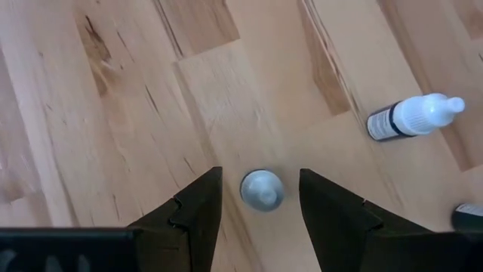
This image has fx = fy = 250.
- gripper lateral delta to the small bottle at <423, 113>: 66 mm to the right.
